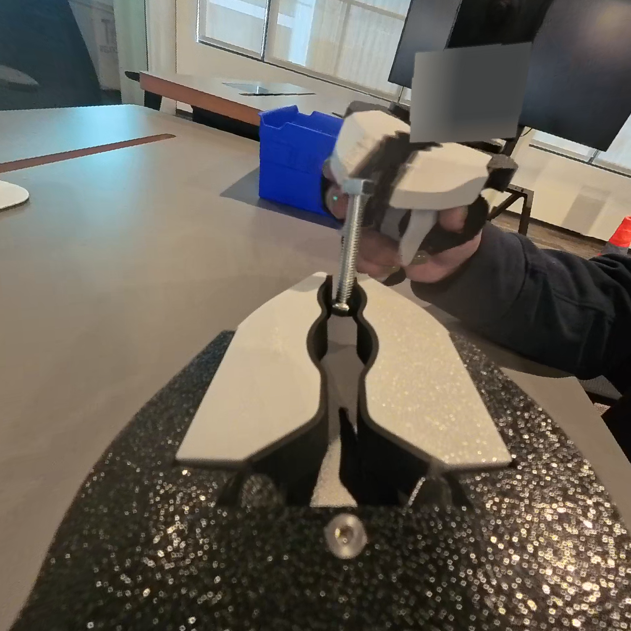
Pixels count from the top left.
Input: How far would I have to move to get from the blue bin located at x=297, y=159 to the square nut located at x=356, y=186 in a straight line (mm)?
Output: 355 millimeters.
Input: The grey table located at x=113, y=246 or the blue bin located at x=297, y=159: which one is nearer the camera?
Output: The grey table.
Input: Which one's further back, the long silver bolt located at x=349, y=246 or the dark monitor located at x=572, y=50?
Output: The dark monitor.
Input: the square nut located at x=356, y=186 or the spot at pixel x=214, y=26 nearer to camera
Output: The square nut located at x=356, y=186.
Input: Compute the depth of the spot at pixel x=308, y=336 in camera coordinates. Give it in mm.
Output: 95 millimeters.
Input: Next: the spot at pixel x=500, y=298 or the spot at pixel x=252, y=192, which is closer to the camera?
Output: The spot at pixel x=500, y=298.
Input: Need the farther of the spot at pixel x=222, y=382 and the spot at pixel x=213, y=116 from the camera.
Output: The spot at pixel x=213, y=116.
